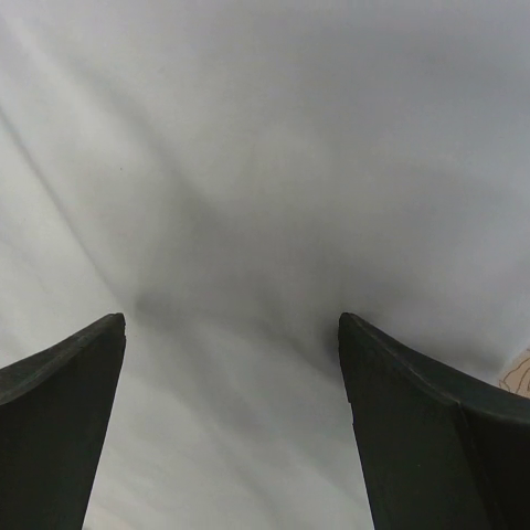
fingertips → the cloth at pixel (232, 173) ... 5.1 centimetres
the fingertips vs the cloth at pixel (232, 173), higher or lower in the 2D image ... lower
